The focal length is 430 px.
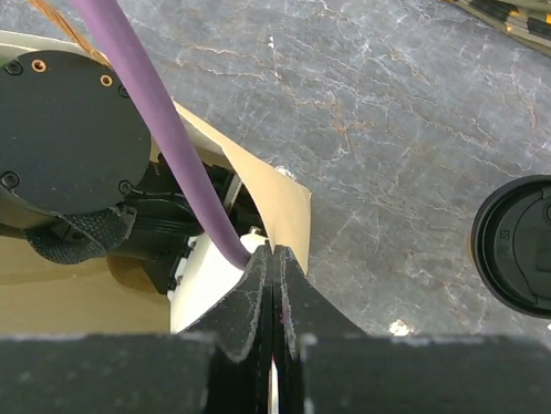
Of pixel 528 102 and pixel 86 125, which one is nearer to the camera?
pixel 86 125

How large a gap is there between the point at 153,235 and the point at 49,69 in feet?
0.35

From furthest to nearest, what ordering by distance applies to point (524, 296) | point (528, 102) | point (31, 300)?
point (528, 102) > point (524, 296) > point (31, 300)

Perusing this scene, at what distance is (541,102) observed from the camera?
0.36m

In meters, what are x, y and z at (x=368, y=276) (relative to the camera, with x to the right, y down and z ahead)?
(0.082, 0.061, 0.381)

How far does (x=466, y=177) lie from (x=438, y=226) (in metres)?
0.05

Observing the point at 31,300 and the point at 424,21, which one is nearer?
the point at 31,300

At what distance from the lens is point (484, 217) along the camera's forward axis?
27.5cm

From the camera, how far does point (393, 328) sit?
1.224 feet

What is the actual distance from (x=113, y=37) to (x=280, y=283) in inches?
2.58

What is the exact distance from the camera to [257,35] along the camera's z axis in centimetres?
42.5

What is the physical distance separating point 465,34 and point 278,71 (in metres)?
0.17

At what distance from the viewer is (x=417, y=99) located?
1.264ft

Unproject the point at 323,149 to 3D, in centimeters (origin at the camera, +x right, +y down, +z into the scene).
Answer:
(4.5, -5.3, 40.0)

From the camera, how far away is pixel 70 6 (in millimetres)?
478

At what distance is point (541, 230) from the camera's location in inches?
10.11

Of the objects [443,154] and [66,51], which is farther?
[443,154]

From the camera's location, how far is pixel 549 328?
13.61 inches

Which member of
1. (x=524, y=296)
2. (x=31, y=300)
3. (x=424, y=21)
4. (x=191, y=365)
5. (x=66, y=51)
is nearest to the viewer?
(x=191, y=365)

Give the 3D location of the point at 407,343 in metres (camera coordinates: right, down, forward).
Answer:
(0.010, 0.011, 0.034)

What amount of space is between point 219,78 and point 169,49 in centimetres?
6.6

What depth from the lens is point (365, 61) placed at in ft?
1.31

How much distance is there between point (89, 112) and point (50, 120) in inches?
0.51
